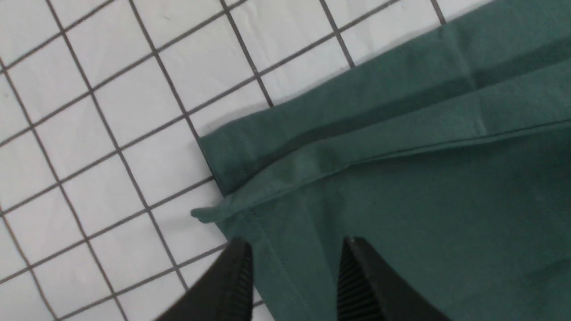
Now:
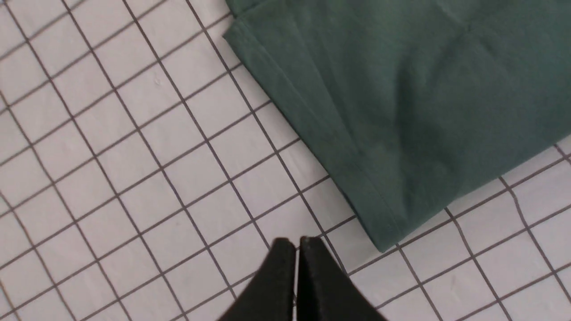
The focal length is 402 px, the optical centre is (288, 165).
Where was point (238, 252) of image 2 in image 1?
out of view
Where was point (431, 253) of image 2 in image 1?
out of view
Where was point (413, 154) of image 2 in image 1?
out of view
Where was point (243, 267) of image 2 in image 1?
out of view
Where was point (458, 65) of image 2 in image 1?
out of view
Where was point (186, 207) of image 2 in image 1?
out of view
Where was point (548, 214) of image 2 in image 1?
out of view
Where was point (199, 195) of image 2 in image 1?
out of view
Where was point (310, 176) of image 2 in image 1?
out of view
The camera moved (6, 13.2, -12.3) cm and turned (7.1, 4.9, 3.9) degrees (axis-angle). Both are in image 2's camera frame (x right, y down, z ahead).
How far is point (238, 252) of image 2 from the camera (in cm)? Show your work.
Same point in image 1: out of view, so can't triangulate
Depth by eye ~ 34.4 cm
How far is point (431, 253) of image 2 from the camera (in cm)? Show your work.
Same point in image 1: out of view, so can't triangulate
Depth by eye ~ 32.9 cm
